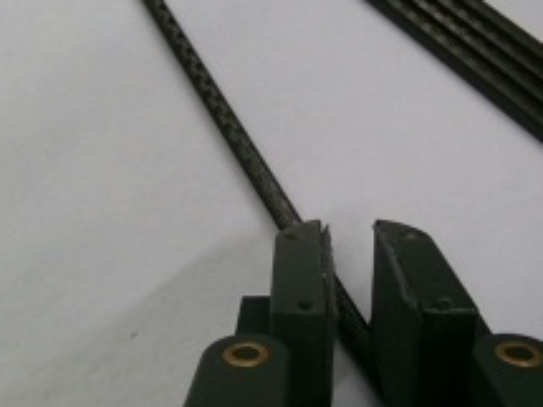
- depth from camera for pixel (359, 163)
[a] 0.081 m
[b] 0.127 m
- [b]
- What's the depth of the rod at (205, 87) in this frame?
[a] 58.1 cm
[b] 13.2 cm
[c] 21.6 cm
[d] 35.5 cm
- [b]
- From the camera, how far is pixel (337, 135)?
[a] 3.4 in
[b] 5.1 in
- [b]
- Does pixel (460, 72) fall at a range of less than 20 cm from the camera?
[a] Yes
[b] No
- [a]
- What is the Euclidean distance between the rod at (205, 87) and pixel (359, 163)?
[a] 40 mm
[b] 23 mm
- [a]
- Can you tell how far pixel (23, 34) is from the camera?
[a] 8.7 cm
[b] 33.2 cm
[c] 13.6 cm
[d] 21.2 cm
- [c]
